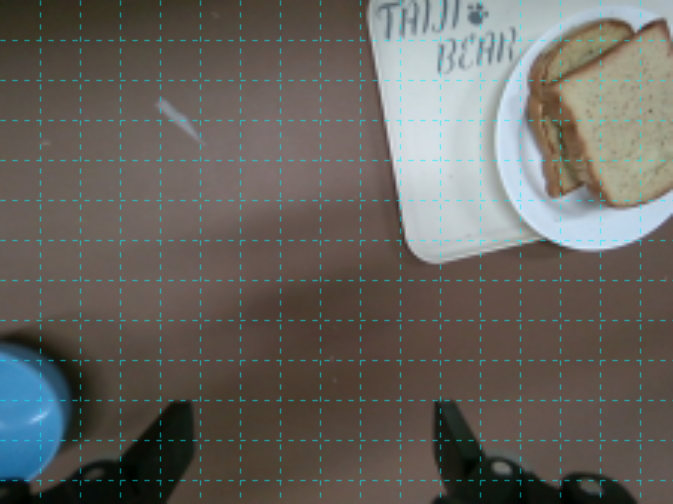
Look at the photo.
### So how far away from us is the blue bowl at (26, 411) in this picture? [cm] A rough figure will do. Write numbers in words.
thirty-eight centimetres

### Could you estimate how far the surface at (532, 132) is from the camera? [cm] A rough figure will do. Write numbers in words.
forty-one centimetres

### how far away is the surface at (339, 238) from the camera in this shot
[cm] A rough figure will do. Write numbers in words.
forty centimetres

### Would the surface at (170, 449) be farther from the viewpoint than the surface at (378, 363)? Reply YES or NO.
NO

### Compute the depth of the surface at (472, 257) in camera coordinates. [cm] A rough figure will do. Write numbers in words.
forty-two centimetres

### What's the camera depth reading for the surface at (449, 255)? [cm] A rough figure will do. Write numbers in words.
forty-two centimetres

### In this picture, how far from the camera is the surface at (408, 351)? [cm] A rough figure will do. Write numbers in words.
forty-three centimetres

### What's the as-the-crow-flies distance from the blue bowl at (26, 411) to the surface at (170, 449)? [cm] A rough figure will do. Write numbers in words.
thirty-five centimetres

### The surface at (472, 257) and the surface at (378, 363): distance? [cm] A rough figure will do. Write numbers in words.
fifteen centimetres

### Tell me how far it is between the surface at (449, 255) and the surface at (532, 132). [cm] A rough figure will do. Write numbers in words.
fifteen centimetres

